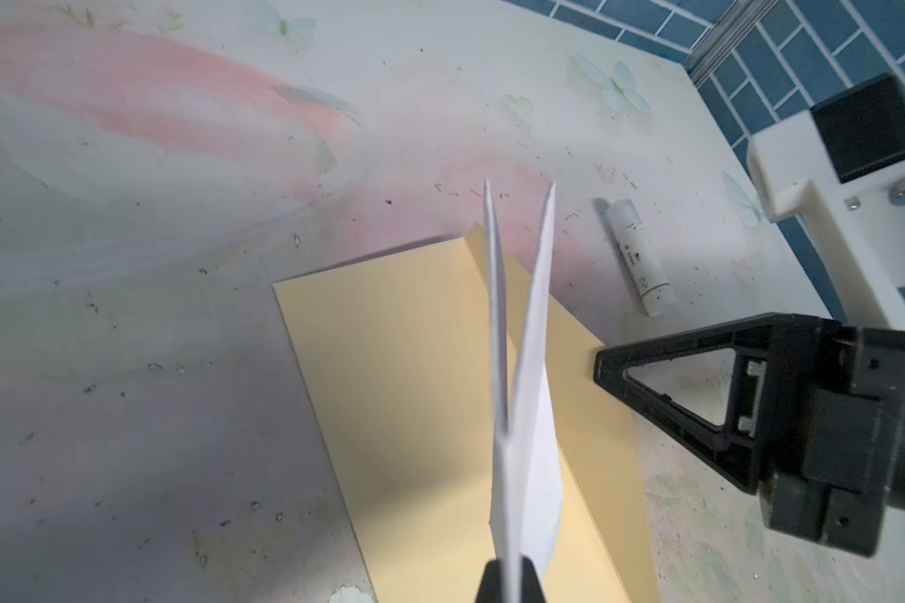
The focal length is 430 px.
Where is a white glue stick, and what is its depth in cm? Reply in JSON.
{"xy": [638, 258], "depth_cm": 36.0}
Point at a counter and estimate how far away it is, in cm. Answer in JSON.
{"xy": [110, 441], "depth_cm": 16.8}
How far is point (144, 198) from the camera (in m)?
0.210
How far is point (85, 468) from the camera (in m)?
0.161
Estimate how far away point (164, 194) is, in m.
0.215
